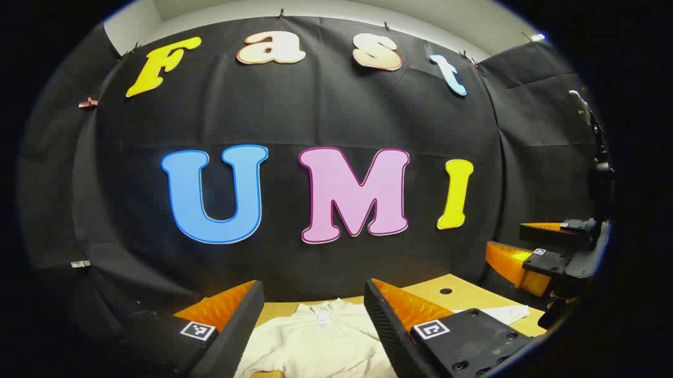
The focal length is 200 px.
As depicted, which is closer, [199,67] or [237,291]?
[237,291]

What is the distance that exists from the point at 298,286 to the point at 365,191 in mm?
427

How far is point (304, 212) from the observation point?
1.803 feet

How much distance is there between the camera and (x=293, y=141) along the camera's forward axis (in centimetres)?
52.9

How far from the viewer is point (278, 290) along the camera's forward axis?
1.937ft

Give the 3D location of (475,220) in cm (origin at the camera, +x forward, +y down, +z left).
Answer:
(71.8, 14.8, -61.4)

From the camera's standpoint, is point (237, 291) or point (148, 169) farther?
point (148, 169)

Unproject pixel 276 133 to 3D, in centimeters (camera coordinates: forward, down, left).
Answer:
(51.8, -17.7, 16.2)

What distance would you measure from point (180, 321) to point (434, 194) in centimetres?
72.9

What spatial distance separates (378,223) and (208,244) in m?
0.53

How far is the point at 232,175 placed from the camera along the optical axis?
49.2 cm

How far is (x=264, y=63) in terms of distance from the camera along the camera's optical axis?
50.3 cm

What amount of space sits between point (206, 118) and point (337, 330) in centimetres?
82.2

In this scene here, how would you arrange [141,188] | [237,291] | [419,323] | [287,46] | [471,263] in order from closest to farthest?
[419,323] < [237,291] < [141,188] < [287,46] < [471,263]

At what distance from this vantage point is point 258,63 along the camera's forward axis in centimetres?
49.6

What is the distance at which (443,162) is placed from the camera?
25.22 inches

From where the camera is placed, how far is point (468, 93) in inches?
26.87
